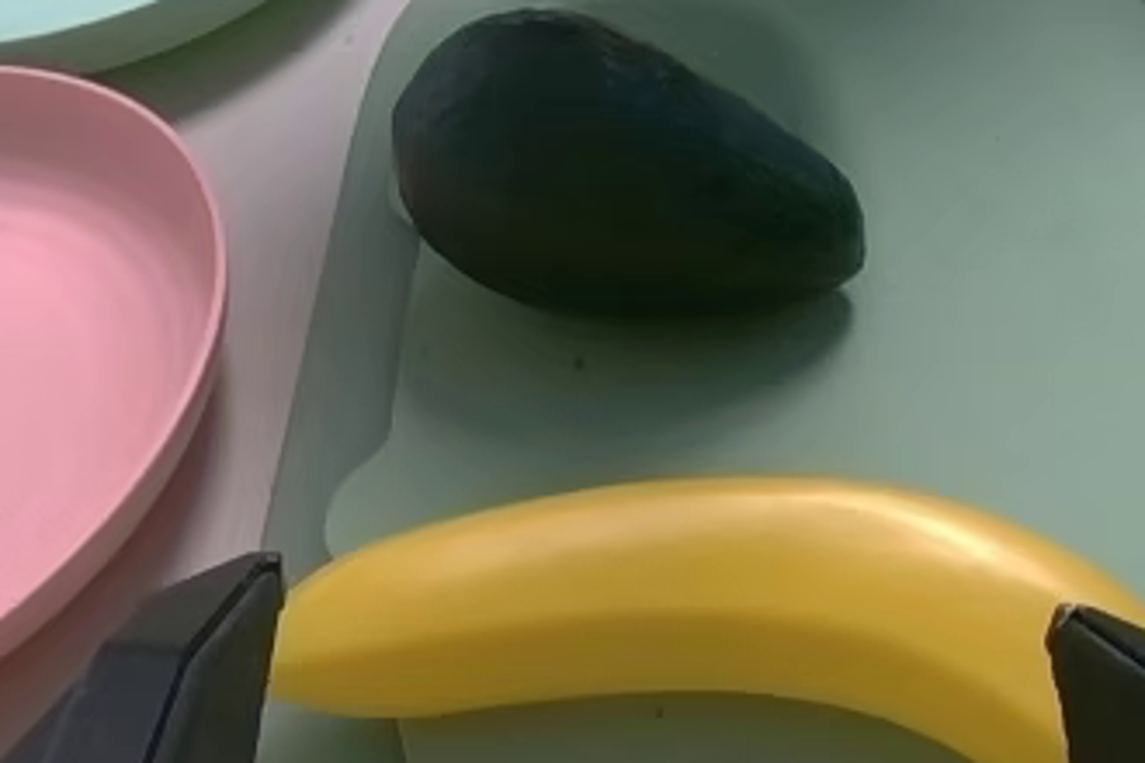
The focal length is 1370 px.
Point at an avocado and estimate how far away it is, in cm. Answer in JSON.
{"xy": [577, 171], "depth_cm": 24.3}
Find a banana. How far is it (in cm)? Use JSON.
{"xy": [893, 605], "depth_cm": 19.1}
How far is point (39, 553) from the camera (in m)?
0.259
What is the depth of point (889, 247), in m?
0.276
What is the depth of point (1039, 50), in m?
0.304
